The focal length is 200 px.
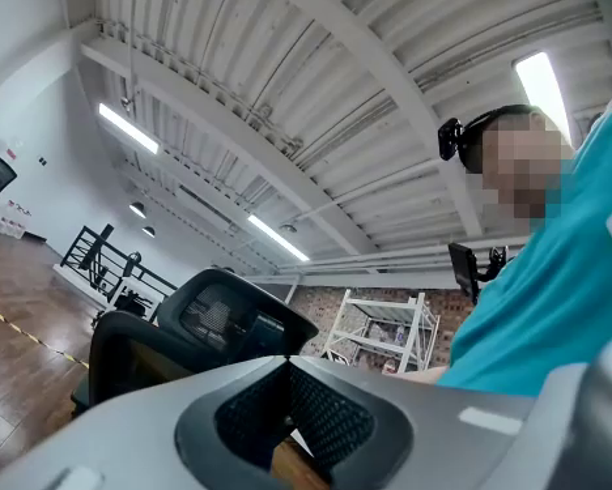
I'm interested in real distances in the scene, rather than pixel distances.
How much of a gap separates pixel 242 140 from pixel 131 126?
275.5 cm

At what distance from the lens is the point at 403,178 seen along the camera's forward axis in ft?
7.90

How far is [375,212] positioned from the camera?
9.971 ft

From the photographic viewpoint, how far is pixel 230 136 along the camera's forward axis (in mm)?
2427

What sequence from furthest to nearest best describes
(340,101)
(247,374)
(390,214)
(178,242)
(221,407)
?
(178,242) > (390,214) > (340,101) > (247,374) > (221,407)

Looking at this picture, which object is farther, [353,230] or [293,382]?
[353,230]

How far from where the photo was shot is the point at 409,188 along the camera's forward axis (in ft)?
8.13

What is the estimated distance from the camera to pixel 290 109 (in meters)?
2.23

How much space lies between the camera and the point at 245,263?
529.6 centimetres

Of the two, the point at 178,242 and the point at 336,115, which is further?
the point at 178,242

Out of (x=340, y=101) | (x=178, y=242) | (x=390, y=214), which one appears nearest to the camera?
(x=340, y=101)

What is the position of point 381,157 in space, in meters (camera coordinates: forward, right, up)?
(2.325, 0.940, 1.093)

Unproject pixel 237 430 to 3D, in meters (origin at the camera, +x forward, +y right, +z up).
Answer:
(0.058, -0.026, -0.075)

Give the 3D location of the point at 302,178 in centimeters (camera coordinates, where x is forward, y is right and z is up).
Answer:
(293.7, -4.1, 101.3)

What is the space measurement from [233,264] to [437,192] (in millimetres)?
4845

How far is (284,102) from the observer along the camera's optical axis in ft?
7.18

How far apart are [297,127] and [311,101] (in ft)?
1.36

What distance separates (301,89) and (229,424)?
2697 millimetres

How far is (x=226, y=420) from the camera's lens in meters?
0.05

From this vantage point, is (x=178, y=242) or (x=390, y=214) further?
(x=178, y=242)

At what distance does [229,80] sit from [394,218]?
121.28 inches

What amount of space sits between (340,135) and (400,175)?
0.90 m

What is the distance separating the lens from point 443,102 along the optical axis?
4.974 feet
